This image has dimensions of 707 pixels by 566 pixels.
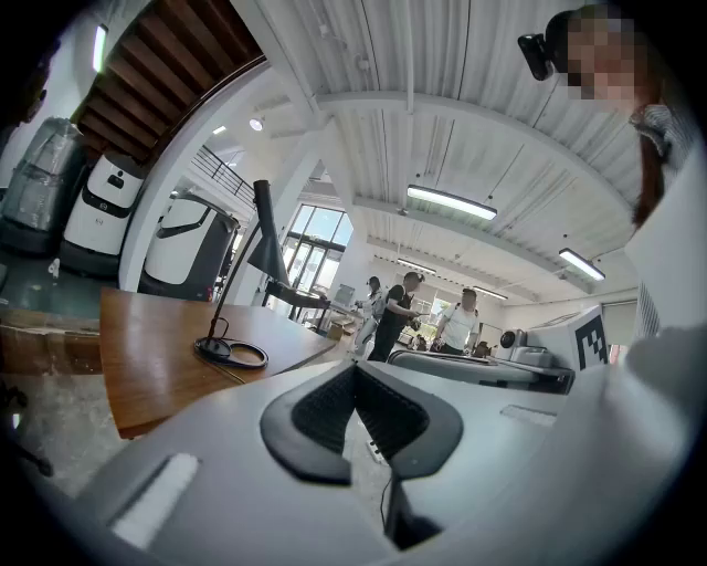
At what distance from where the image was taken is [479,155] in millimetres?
1304

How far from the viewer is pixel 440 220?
264.5 centimetres

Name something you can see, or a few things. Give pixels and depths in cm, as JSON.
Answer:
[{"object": "lamp", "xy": [265, 238], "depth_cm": 44.3}]

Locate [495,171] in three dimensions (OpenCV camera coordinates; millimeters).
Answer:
(1629, -1267, 1377)

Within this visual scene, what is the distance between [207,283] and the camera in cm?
135.4

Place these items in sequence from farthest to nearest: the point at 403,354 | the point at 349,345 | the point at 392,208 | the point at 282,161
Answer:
the point at 282,161 > the point at 349,345 > the point at 392,208 > the point at 403,354

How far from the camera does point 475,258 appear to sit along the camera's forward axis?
3.477 meters

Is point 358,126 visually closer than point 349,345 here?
Yes

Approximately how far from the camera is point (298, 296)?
1833mm

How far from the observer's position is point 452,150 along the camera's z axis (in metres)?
1.437

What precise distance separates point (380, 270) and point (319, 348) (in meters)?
4.879

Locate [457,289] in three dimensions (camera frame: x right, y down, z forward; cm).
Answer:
(330.5, 25.2, 484.0)

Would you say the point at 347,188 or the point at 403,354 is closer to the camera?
the point at 403,354

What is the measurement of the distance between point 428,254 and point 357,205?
8.330ft

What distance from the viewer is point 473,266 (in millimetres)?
3955

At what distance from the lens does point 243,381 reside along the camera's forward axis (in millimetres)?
365

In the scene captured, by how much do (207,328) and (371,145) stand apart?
8.112ft

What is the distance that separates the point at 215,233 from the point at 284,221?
0.695 meters
